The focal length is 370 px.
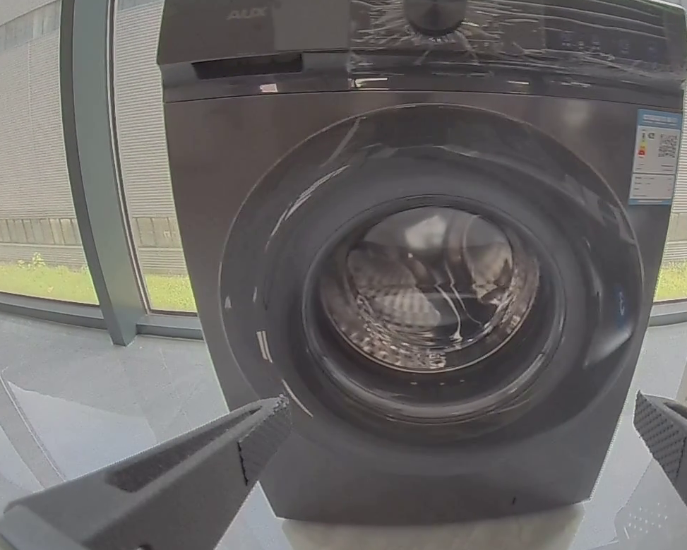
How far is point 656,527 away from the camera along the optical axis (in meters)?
0.45

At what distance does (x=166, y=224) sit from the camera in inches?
48.17

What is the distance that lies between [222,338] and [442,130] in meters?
0.36

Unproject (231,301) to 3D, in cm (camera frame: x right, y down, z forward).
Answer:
(-12.2, 2.9, 41.3)

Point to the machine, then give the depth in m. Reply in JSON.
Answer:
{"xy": [418, 241], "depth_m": 0.399}

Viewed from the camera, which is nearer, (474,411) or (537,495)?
(474,411)

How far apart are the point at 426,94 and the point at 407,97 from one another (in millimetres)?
18

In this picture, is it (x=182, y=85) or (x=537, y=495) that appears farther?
(x=537, y=495)

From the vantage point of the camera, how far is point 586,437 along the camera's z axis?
0.47m

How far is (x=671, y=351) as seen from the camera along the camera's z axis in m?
0.85

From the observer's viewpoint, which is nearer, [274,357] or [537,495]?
[274,357]

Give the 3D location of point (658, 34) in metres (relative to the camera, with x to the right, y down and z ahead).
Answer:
(0.312, -0.247, 0.231)

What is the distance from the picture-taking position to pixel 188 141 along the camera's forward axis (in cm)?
38.2

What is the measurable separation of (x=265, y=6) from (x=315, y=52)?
73 mm

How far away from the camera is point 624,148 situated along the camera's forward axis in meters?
0.29

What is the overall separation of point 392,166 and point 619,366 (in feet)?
1.17

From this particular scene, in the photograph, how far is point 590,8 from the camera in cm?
24.3

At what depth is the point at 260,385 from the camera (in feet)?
1.50
